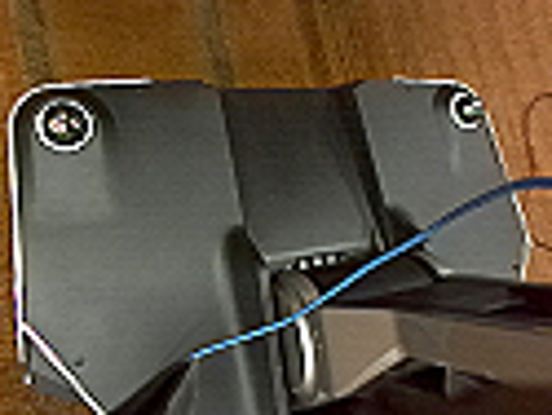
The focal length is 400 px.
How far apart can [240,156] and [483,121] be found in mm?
371

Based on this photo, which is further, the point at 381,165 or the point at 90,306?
the point at 381,165

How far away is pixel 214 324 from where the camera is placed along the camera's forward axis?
0.391 meters

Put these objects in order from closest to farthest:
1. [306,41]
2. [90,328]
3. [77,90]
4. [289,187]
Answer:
1. [90,328]
2. [77,90]
3. [289,187]
4. [306,41]

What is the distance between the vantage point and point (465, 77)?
102.2 cm

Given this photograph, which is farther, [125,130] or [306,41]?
[306,41]

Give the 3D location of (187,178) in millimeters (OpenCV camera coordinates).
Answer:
(-95, -31, 427)

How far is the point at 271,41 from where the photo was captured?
824 millimetres

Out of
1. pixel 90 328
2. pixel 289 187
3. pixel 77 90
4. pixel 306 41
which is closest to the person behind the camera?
pixel 90 328

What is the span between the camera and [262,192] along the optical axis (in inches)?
19.01

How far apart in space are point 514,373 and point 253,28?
78.2 cm

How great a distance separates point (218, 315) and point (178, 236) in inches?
3.54

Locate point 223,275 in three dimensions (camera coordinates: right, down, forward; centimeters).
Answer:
(-5.4, 7.0, 40.4)

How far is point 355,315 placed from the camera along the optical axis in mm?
297

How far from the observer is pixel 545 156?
3.511 feet

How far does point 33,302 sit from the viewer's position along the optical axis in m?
0.355

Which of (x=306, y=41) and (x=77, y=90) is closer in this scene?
(x=77, y=90)

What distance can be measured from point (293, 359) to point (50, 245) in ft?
0.821

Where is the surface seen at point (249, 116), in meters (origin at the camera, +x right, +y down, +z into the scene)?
(-0.035, -0.117, 0.517)

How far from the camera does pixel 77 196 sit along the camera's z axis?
388 mm

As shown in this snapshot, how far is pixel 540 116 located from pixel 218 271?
1.054m

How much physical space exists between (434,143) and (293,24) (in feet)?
1.496

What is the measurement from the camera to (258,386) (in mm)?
376
